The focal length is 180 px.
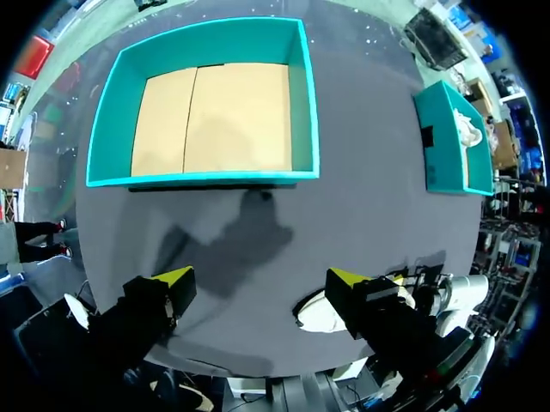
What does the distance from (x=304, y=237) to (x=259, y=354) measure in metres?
0.366

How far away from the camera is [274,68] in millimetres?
323

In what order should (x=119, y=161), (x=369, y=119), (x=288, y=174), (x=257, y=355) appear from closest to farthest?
(x=288, y=174)
(x=119, y=161)
(x=369, y=119)
(x=257, y=355)

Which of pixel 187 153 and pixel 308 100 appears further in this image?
pixel 187 153

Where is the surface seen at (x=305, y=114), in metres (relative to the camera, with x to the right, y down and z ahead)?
(0.052, -0.127, 0.228)

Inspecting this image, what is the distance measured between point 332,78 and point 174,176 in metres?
0.397

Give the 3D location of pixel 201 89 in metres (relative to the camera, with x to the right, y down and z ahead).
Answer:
(-0.146, -0.252, 0.319)

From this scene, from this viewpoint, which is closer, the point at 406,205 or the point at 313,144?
the point at 313,144

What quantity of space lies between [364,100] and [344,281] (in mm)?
438

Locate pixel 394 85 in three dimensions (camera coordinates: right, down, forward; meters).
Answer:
(0.359, -0.343, 0.340)

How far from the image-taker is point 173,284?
0.244 ft

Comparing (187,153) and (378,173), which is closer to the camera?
(187,153)

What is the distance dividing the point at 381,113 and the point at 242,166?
14.39 inches

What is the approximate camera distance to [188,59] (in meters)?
0.278

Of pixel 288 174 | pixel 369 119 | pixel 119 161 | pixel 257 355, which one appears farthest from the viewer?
pixel 257 355

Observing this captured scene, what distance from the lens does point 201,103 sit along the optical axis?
32.2 cm

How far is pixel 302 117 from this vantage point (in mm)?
246

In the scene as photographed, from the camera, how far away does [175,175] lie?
7.85 inches

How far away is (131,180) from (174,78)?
293mm

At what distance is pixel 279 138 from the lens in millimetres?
337

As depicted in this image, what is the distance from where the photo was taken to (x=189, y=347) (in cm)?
36.5

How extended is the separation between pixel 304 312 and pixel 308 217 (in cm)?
20.2

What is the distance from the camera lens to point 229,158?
0.333 meters
